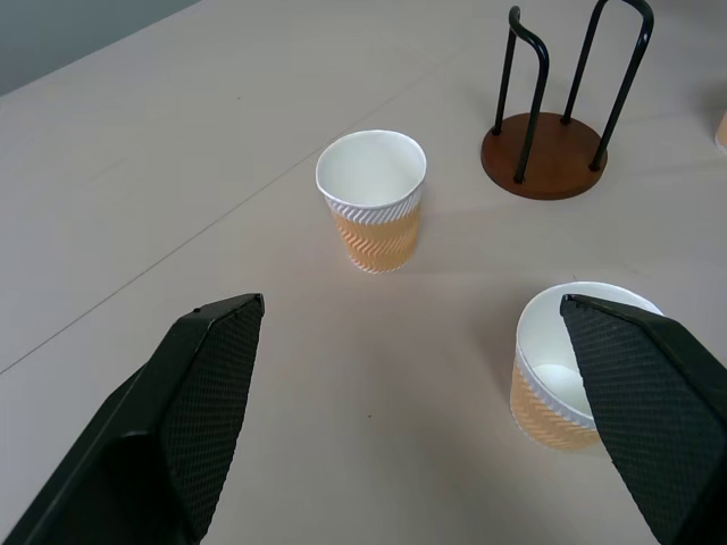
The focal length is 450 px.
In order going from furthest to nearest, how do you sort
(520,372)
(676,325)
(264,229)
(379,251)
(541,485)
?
1. (264,229)
2. (379,251)
3. (541,485)
4. (520,372)
5. (676,325)

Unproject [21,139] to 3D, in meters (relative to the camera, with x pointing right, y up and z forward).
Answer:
(-0.405, 0.161, 0.522)

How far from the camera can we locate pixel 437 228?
364 millimetres

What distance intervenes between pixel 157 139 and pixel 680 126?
50.9 centimetres

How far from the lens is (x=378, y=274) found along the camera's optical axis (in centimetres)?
34.7

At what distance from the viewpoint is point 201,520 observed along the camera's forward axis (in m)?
0.070

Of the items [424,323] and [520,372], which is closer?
[520,372]

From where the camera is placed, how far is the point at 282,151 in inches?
17.28

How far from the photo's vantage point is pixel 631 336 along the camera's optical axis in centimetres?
7.8

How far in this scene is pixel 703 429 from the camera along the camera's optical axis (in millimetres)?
61

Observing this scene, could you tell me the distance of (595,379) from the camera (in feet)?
0.298

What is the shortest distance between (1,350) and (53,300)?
52 millimetres

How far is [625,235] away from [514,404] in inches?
6.99

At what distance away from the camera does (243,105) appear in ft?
1.614

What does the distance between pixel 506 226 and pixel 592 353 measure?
27.9 cm

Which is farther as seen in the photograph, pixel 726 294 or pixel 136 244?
pixel 136 244

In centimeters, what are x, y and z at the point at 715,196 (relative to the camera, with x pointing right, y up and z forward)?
(27.3, 6.1, 34.3)

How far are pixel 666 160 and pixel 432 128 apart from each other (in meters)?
0.202

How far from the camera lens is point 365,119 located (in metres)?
0.451

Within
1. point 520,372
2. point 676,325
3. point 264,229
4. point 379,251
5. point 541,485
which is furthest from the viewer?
point 264,229

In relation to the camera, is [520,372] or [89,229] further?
[89,229]

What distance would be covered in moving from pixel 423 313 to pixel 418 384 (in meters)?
0.054

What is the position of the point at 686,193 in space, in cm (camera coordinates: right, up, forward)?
(25.5, 6.5, 34.9)
